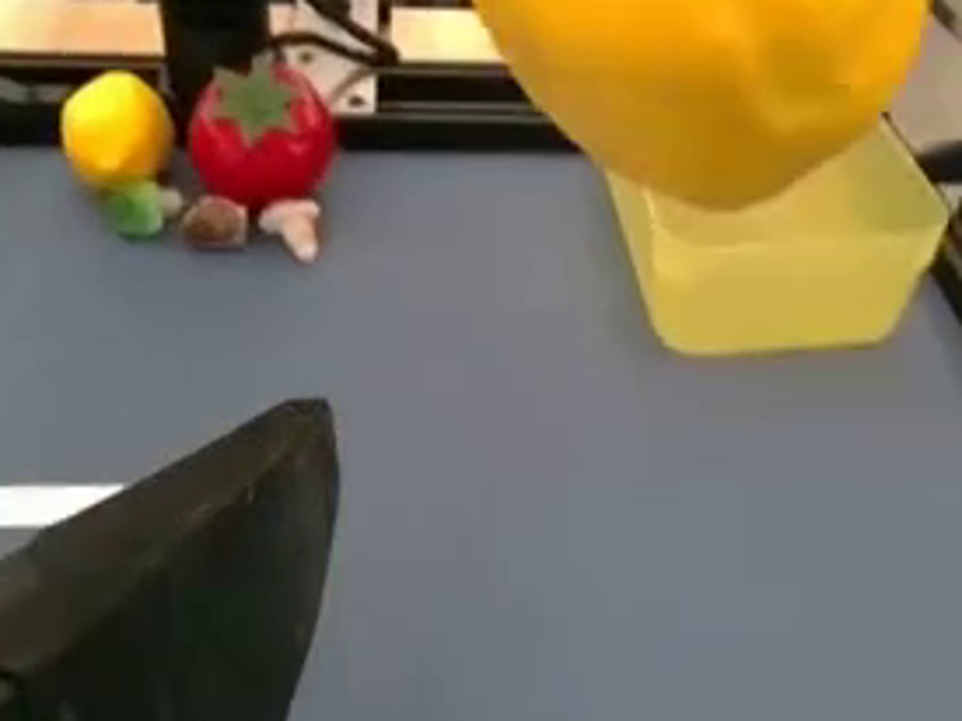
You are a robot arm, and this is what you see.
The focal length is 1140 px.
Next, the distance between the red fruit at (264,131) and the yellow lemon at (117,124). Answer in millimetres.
72 millimeters
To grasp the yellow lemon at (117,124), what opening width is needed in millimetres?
49 millimeters
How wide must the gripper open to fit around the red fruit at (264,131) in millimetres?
67 millimeters
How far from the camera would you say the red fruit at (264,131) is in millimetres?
536 millimeters
